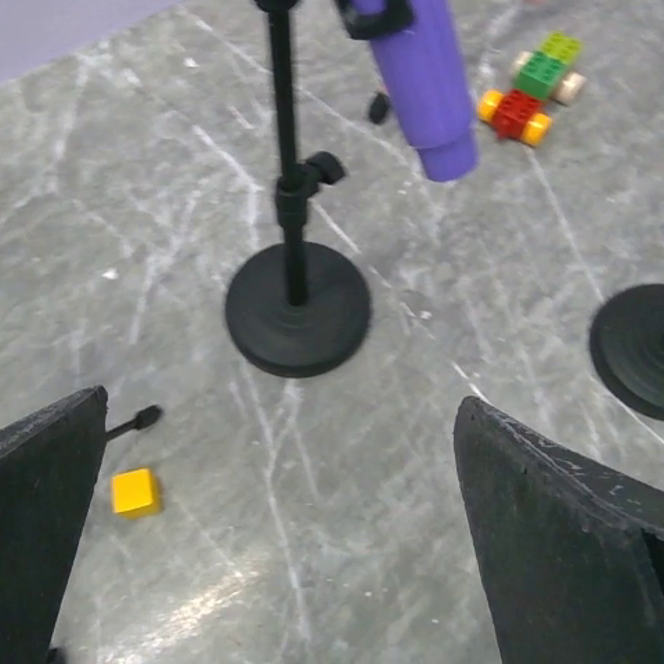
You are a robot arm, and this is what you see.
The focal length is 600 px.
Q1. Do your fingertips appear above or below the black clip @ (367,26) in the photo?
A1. below

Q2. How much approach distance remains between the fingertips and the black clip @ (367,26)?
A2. 13.6 centimeters

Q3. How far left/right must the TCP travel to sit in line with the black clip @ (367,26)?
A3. 2.7 centimeters to the right

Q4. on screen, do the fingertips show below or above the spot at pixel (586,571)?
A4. above

